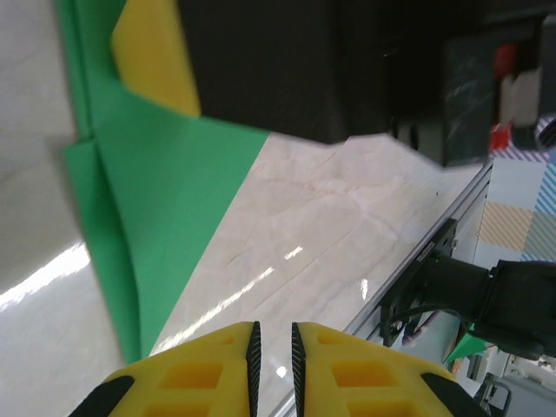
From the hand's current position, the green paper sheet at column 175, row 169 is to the left.
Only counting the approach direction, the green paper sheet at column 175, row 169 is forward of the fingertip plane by 2 in.
